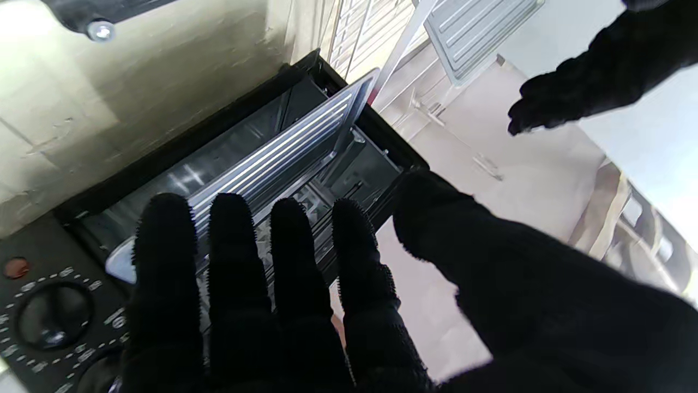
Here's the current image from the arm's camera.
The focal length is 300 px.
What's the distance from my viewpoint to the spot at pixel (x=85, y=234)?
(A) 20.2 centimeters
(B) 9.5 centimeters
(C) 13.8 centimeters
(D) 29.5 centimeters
(A)
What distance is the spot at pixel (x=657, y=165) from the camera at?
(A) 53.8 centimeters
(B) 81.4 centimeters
(B)
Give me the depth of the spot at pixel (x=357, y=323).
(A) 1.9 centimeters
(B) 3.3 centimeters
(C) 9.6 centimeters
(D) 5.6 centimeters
(C)
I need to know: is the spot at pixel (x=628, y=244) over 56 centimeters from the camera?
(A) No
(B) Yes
(B)
